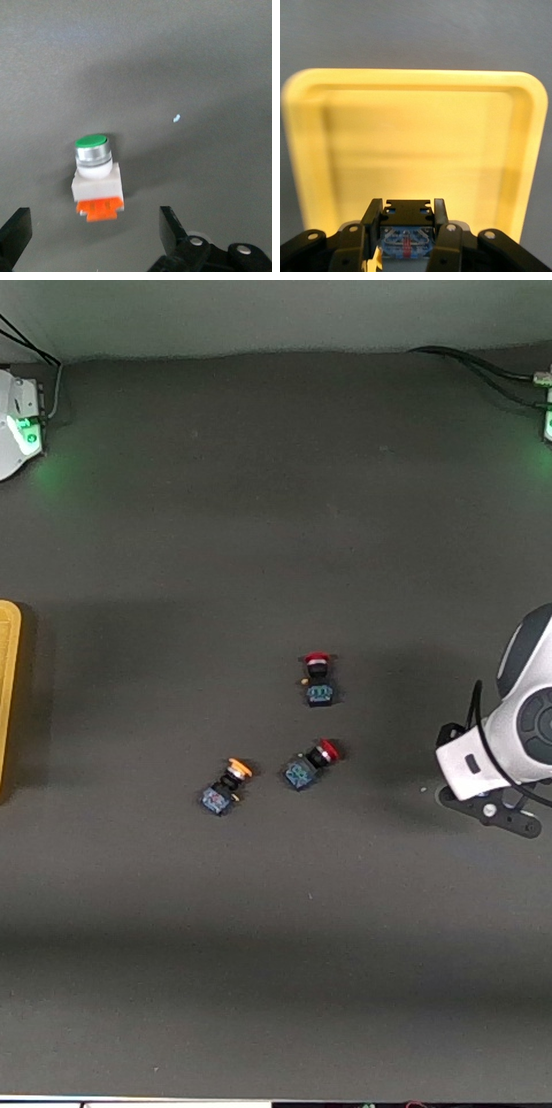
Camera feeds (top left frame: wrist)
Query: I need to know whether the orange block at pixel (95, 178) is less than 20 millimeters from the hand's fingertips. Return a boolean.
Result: false
